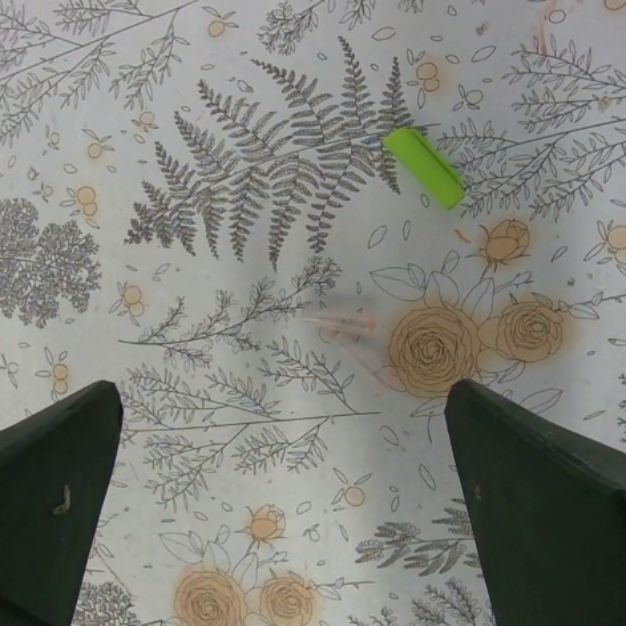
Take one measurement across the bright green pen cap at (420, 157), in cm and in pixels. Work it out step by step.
Physical span: about 4.1 cm
Edges: (394, 130), (460, 200)
Span in the image = sqrt((460 - 394)^2 + (200 - 130)^2) = 96 px
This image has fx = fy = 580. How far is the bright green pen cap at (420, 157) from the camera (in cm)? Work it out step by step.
Depth = focal length * physical span / span in the image = 580 * 4.1 / 96 = 24.8 cm
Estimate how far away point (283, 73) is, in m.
0.273
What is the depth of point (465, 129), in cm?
25.1
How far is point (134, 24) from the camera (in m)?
0.295
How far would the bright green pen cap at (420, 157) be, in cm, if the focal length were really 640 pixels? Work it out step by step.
Depth = focal length * physical span / span in the image = 640 * 4.1 / 96 = 27.3 cm
